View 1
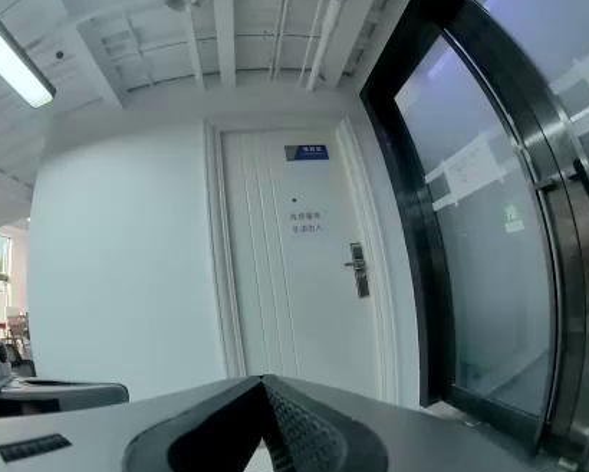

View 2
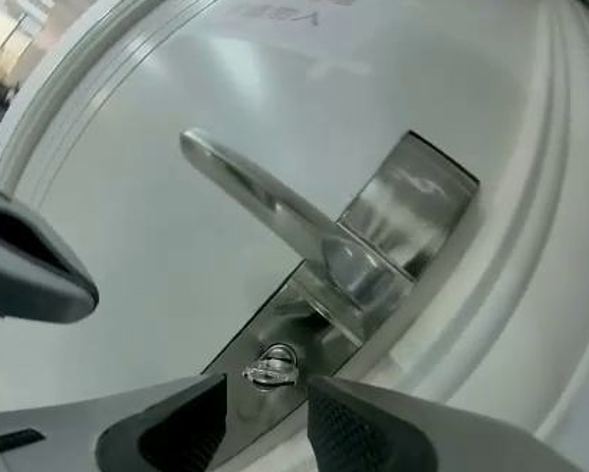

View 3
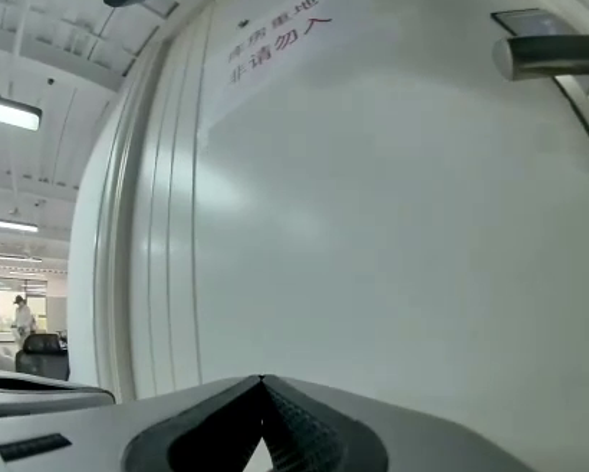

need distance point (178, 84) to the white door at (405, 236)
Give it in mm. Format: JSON {"answer_mm": 619}
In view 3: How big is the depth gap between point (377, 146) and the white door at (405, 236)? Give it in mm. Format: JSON {"answer_mm": 26}
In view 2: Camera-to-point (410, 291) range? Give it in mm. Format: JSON {"answer_mm": 137}
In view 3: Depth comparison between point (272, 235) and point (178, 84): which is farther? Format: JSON {"answer": "point (178, 84)"}
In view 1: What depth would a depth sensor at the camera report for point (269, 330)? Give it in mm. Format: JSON {"answer_mm": 1101}
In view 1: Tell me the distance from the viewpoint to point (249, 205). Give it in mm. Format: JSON {"answer_mm": 1255}
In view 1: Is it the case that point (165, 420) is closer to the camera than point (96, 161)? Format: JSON {"answer": true}
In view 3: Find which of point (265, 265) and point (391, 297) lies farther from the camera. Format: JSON {"answer": "point (265, 265)"}
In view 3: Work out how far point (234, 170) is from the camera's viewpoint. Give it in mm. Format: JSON {"answer_mm": 264}
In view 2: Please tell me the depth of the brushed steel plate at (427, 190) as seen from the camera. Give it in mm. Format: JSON {"answer_mm": 148}
